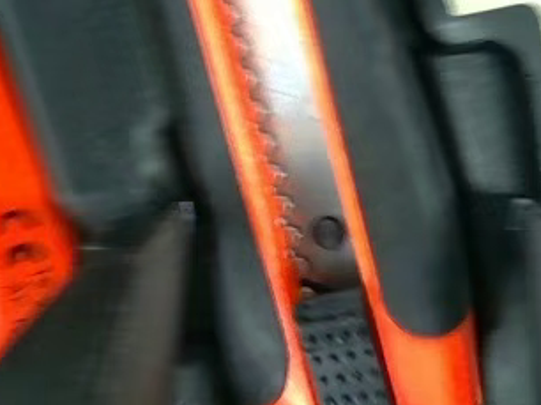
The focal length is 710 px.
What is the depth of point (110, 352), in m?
0.070
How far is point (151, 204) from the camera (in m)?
0.098
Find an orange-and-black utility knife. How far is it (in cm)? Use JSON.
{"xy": [347, 333], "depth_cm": 10.1}
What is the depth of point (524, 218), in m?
0.100
